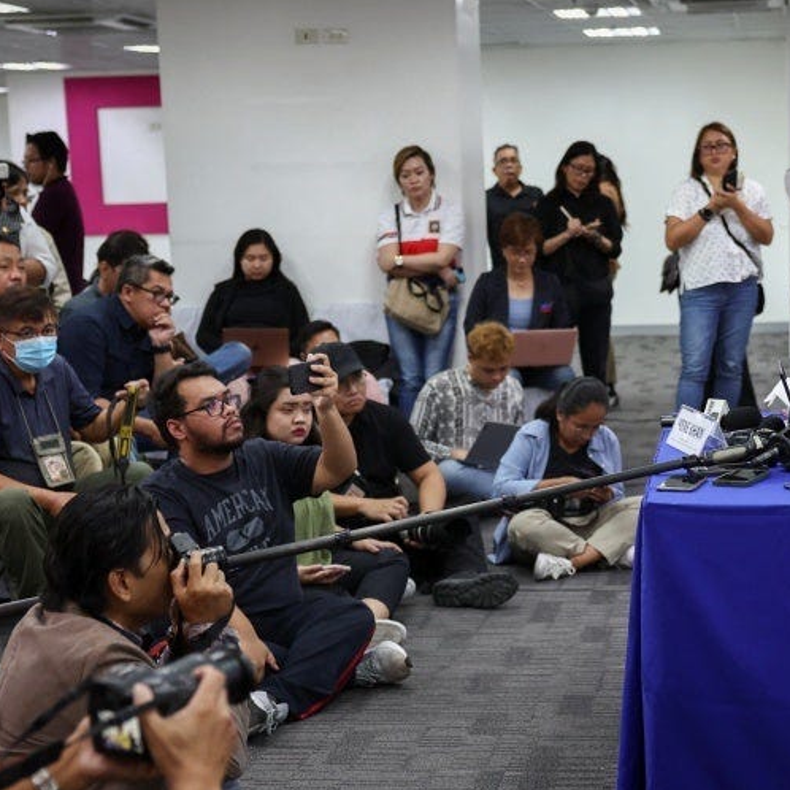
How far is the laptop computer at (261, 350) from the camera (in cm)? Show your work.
Endpoints: (223, 342), (290, 342)
Real span ≈ 30.6 cm
Span in the image = 290 − 223 = 67 px
Focal length ≈ 1550 px
Distance from the camera = focal length × real span ÷ span in the image = 1550 × 30.6 ÷ 67 = 707.9 cm
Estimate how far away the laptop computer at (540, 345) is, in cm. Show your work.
Endpoints: (512, 348), (577, 346)
Real span ≈ 29.3 cm
Span in the image = √((577 − 512)² + (348 − 346)²) = 65 px
Distance from the camera = focal length × real span ÷ span in the image = 1550 × 29.3 ÷ 65 = 698.7 cm
